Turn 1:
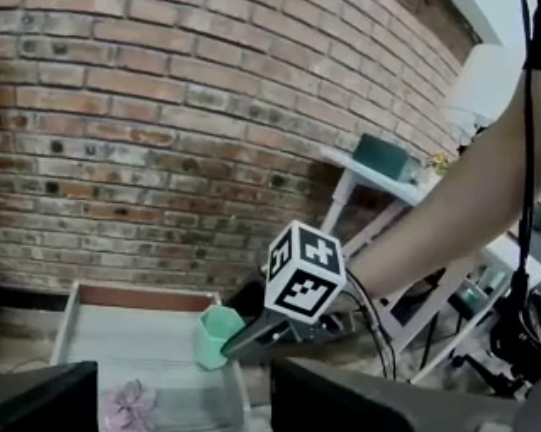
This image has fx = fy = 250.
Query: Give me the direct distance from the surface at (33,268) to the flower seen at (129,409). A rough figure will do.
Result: 653 mm.
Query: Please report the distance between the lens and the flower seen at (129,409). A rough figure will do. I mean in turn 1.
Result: 270 mm.
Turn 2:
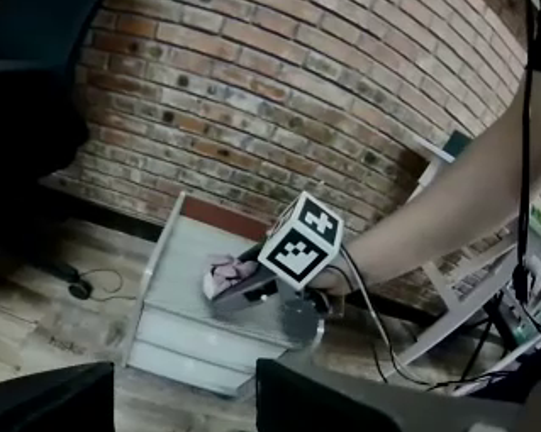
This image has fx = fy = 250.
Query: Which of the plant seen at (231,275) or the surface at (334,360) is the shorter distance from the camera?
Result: The plant seen at (231,275).
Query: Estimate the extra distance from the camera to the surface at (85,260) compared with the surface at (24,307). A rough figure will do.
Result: 238 mm.
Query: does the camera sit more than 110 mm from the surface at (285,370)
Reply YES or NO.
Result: NO.
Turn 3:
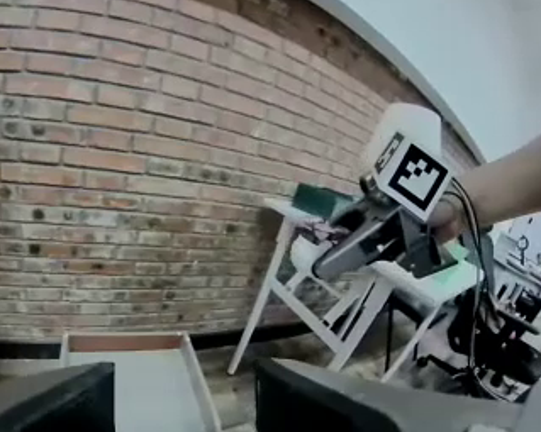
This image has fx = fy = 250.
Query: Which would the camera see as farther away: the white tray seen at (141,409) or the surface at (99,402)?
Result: The white tray seen at (141,409).
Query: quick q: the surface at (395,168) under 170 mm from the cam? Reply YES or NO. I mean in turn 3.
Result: NO.
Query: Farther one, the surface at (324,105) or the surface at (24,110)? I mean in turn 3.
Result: The surface at (324,105).
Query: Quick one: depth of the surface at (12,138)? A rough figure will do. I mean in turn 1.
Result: 417 mm.
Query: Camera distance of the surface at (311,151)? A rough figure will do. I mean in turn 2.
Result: 853 mm.
